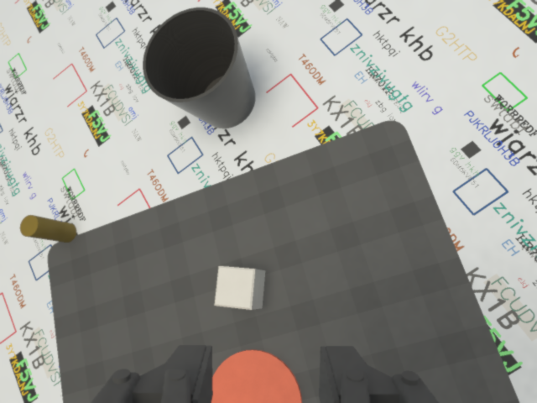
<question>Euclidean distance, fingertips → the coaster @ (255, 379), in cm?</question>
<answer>It's 25.3 cm.</answer>
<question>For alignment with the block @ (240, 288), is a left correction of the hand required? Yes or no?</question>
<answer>yes</answer>
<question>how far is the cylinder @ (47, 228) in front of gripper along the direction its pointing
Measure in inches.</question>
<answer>Approx. 11.1 in.</answer>
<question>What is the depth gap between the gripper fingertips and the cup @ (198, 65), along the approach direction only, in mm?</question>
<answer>Roughly 315 mm.</answer>
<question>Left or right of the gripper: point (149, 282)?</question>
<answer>Confirmed: left.</answer>
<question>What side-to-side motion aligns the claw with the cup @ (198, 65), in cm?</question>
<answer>Best guess: 7.2 cm to the left.</answer>
